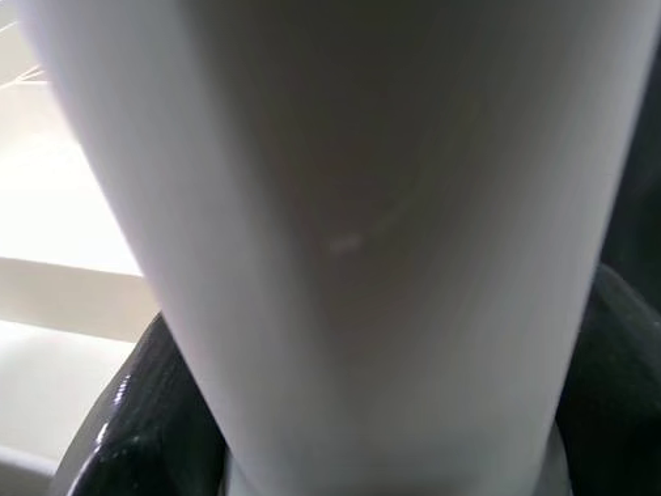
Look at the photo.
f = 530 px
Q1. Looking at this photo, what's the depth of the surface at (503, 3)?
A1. 4.0 cm

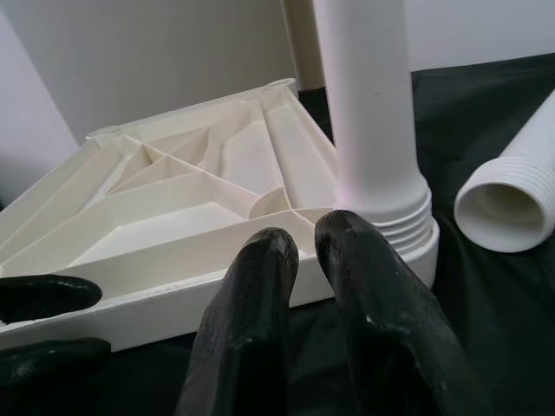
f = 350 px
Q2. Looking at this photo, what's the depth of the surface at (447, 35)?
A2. 47.4 cm

